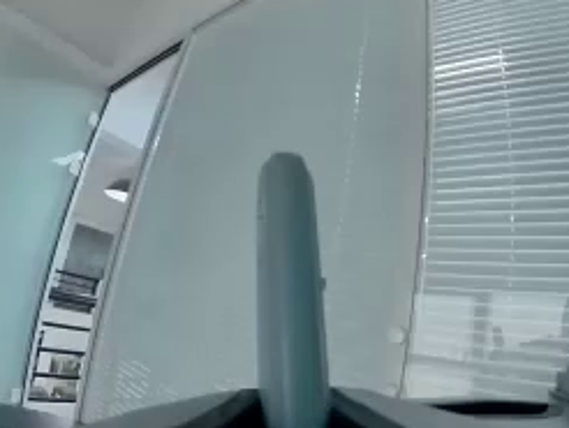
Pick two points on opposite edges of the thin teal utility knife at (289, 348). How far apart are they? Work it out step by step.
Real size ≈ 2.0 cm
Opposite edges: (257, 348), (324, 348)
Apparent size = 324 - 257 = 67 px
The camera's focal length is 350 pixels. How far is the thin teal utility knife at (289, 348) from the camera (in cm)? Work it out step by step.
Depth = focal length × real size / apparent size = 350 × 2.0 / 67 = 10.4 cm
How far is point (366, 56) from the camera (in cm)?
85.2
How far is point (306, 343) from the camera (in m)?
0.099
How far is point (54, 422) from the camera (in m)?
0.848
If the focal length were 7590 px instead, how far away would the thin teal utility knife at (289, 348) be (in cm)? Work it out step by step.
Depth = focal length × real size / apparent size = 7590 × 2.0 / 67 = 226.6 cm
